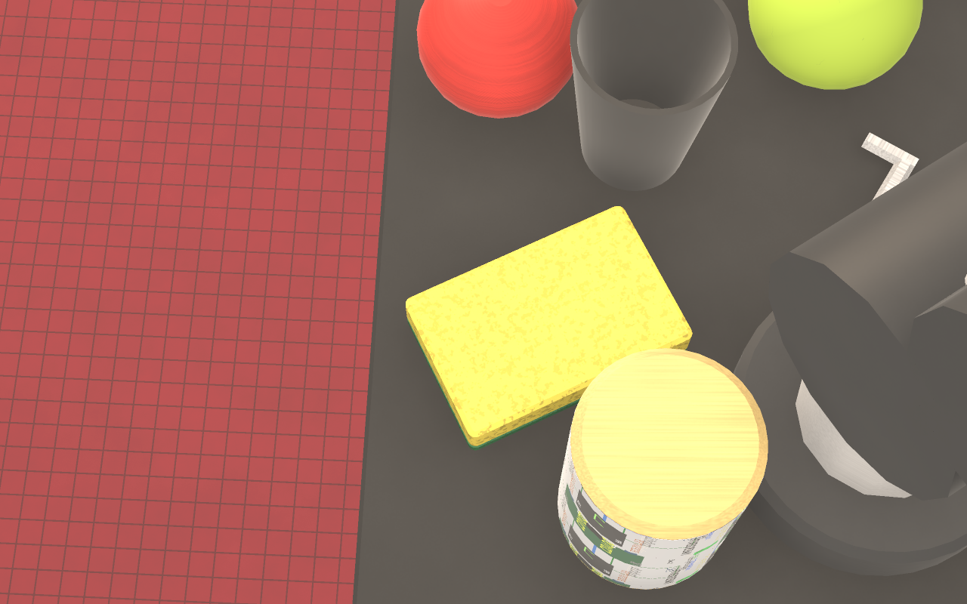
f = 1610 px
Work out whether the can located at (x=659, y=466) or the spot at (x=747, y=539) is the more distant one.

spot at (x=747, y=539)

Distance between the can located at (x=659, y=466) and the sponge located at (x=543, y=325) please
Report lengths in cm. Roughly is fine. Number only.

13

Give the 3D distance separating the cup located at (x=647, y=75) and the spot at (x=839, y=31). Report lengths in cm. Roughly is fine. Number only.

9

